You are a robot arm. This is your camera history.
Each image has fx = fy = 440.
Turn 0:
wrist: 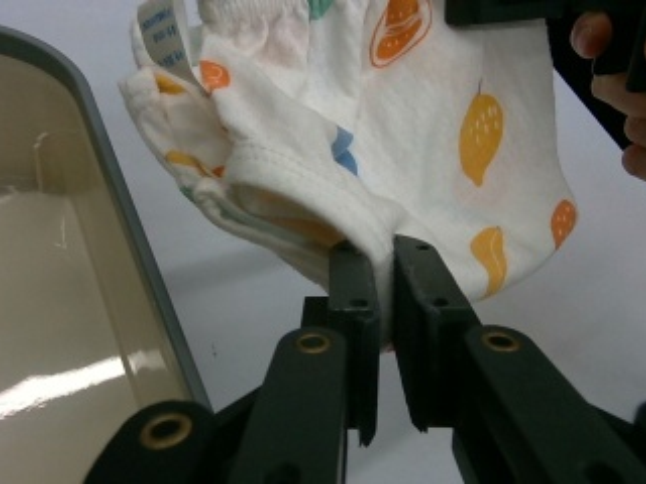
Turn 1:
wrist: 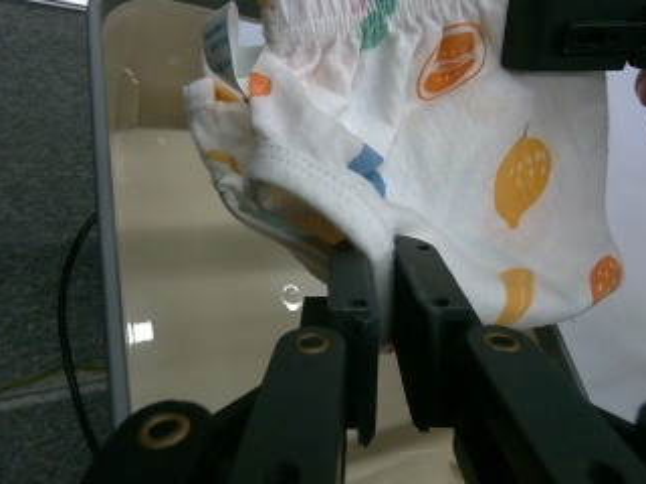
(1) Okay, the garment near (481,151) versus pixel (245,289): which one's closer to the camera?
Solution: garment near (481,151)
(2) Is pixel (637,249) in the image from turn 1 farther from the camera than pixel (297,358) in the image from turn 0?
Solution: yes
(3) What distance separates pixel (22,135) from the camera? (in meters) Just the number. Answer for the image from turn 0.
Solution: 0.221
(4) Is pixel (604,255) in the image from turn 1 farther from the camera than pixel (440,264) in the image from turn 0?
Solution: yes
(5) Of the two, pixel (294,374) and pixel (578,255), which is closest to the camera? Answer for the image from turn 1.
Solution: pixel (294,374)
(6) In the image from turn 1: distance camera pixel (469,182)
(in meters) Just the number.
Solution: 0.148
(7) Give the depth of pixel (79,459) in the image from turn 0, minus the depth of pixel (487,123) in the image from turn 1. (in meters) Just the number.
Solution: 0.031
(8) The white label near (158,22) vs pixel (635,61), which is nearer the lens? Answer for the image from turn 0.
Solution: white label near (158,22)
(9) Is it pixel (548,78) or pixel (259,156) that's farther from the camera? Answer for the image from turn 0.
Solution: pixel (548,78)
